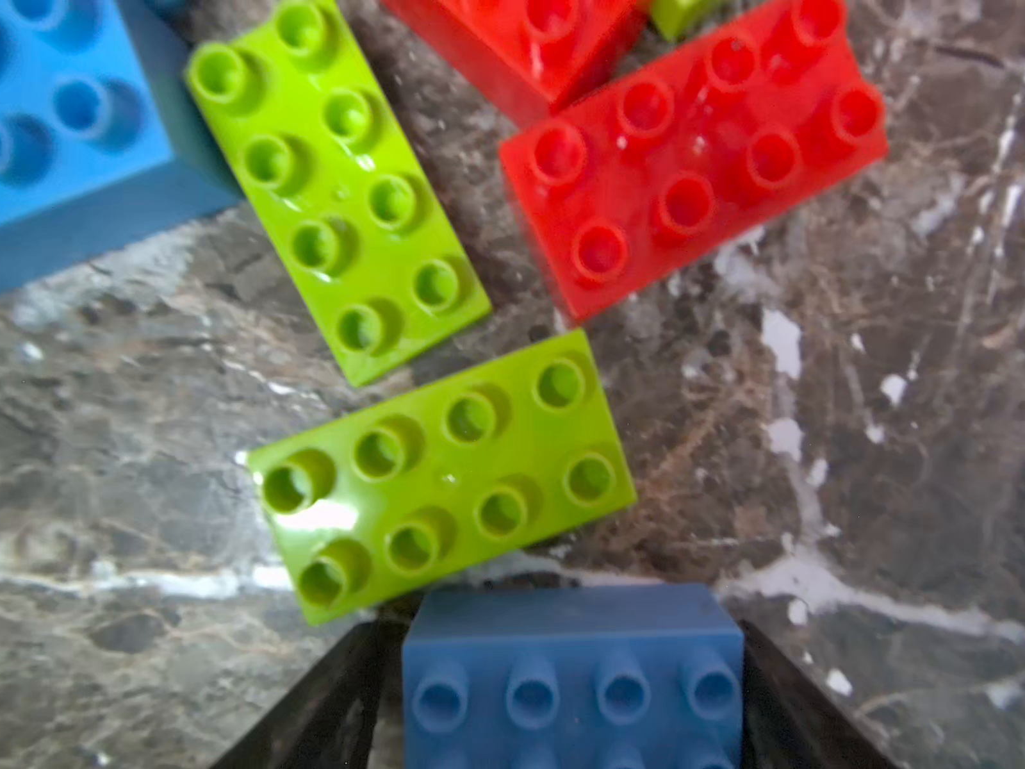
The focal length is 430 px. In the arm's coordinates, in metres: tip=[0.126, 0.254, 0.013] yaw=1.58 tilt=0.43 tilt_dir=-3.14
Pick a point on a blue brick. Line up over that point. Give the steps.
Blue brick: at (572, 639)
Spot straight below the gripper: (544, 644)
Error right in the image: about 0.005 m
Error up in the image: about 0.009 m
Image right, in the arm's axes = (cos(yaw), sin(yaw)) = (cos(1.58), sin(1.58)) = (-0.009, 1.000)
Image up, in the arm's axes = (-sin(yaw), cos(yaw)) = (-1.000, -0.009)
Move = error right * image right + error up * image up = 0.005 * (-0.009, 1.000) + 0.009 * (-1.000, -0.009) = (-0.009, 0.005) m
Target = tip + move = (0.126, 0.254) + (-0.009, 0.005) = (0.117, 0.259) m
Length of the move = sqrt((-0.009)^2 + 0.005^2) = 0.010 m
Already lined up (within 0.02 m)? 0.010 < 0.02, so yes
